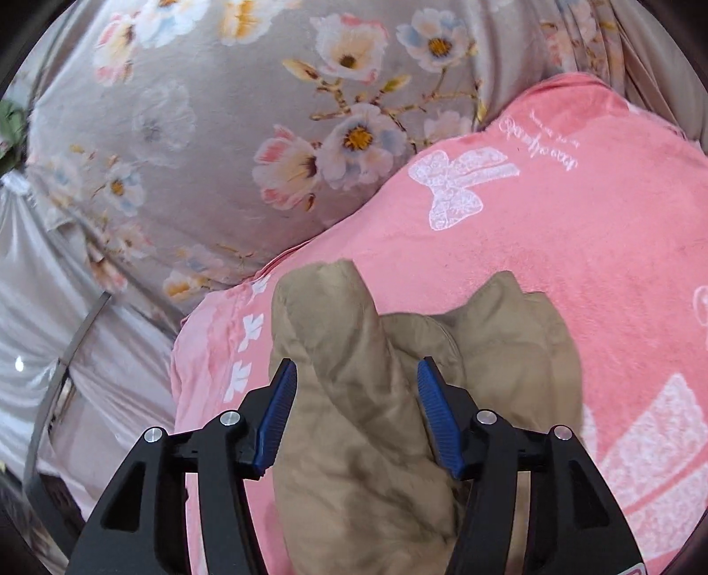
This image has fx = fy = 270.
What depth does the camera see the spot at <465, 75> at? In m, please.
That's 0.440 m.
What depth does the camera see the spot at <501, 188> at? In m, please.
That's 0.403 m.
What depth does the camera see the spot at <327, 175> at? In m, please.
That's 0.602 m.
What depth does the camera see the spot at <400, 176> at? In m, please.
That's 0.632 m.
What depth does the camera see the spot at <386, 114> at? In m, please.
That's 0.529 m.
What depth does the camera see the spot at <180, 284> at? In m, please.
That's 0.804 m.
